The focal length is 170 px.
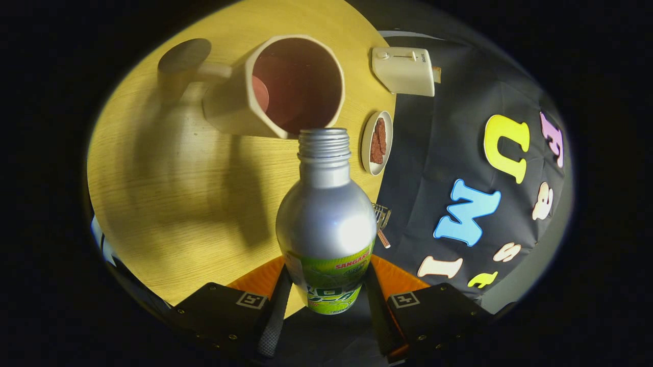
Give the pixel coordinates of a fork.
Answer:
(381, 219)

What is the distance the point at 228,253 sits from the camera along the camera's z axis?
175 millimetres

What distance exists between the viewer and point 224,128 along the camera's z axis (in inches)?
4.65

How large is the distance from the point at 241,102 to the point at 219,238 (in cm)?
17.7

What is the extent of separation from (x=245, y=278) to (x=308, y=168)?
0.10 metres

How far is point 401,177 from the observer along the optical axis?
2.224ft

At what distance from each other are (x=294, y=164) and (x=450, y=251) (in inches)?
32.60

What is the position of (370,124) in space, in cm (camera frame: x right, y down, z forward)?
(9.2, -17.2, 34.6)

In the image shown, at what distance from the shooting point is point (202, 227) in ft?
0.47

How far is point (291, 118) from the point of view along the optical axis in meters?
0.13

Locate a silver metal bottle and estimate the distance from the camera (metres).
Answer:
(326, 219), 0.079 metres

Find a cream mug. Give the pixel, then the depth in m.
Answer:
[278,86], 0.134 m

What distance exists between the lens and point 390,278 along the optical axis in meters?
0.09

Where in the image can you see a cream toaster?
(404, 70)

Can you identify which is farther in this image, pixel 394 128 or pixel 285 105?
pixel 394 128

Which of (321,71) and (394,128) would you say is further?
(394,128)

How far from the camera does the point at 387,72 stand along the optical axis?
28.8 centimetres

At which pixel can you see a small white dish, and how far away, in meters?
(376,142), 0.402 meters

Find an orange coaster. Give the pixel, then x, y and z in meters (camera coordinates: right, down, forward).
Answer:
[393, 278], at (0.043, 0.070, 0.095)

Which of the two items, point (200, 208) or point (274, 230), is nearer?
point (200, 208)

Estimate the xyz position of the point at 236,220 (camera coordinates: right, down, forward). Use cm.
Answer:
(-11.4, 4.2, 18.0)

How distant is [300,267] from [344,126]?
299 mm

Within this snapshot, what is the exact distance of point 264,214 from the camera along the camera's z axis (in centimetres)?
21.1
